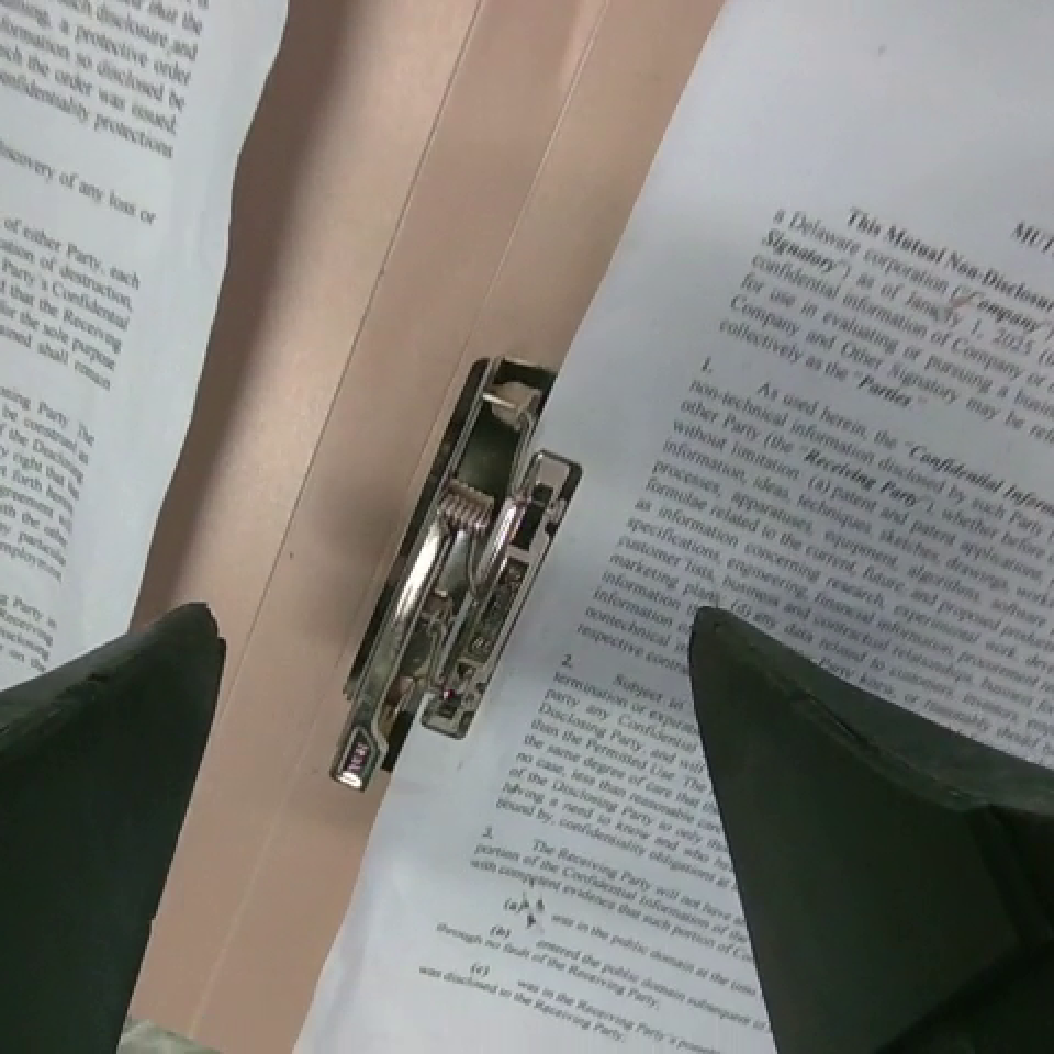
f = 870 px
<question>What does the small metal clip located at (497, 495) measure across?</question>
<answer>Roughly 2.8cm</answer>
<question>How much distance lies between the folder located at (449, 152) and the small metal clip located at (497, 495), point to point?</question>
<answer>Roughly 6.7cm</answer>
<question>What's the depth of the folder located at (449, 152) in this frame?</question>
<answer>Roughly 16.2cm</answer>
